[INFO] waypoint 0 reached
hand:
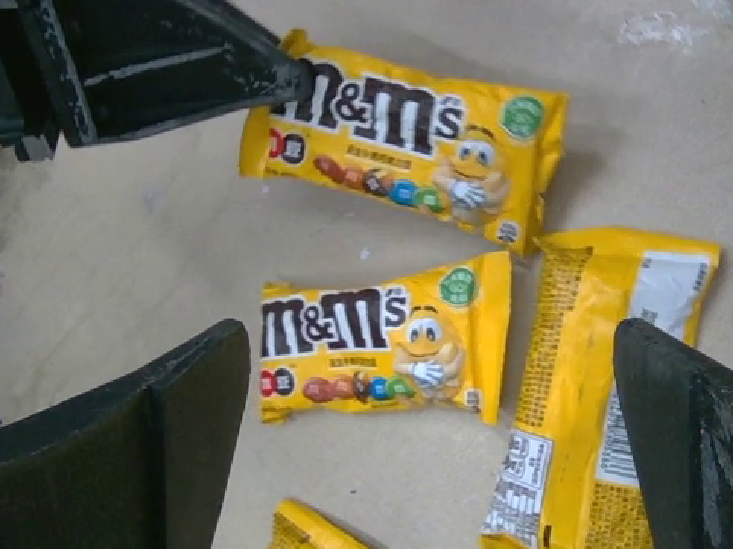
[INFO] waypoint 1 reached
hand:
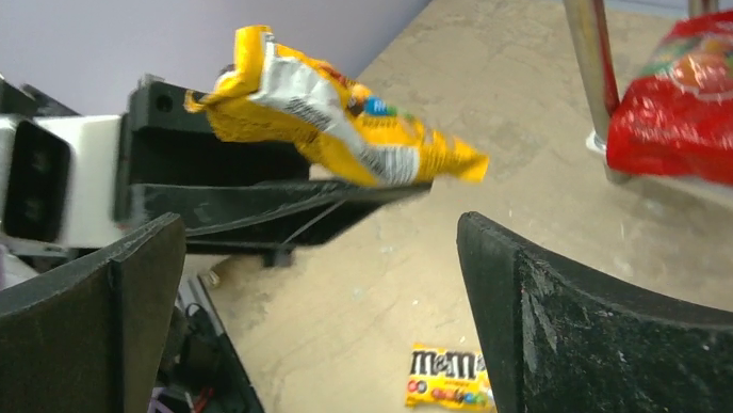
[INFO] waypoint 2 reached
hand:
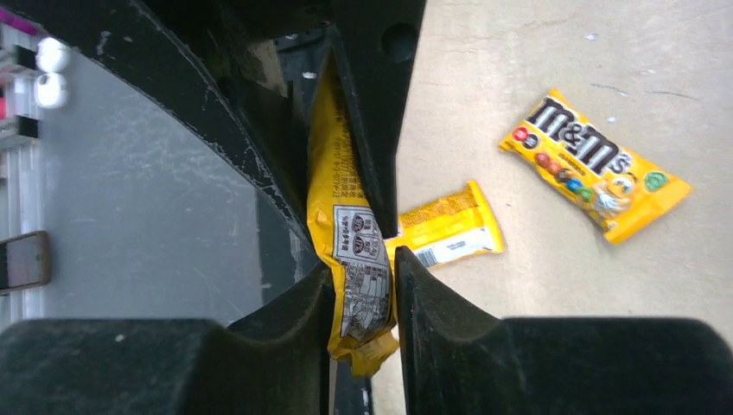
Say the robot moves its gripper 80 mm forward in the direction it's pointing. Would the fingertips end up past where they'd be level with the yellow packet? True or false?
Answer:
False.
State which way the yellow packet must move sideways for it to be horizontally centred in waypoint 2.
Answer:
Left.
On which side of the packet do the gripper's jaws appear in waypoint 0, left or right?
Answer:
Right.
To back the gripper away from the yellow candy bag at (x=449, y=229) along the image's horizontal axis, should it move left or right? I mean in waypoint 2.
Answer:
Left.
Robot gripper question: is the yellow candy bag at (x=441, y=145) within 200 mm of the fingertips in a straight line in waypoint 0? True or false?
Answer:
True.
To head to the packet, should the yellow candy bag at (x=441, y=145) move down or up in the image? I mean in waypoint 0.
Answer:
Down.
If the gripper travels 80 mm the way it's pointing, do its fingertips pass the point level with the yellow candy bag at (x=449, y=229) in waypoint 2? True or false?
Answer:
False.
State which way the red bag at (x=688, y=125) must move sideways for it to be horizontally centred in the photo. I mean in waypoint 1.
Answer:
Left.
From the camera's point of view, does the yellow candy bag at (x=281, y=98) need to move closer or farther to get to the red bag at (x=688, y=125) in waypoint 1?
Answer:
Farther.
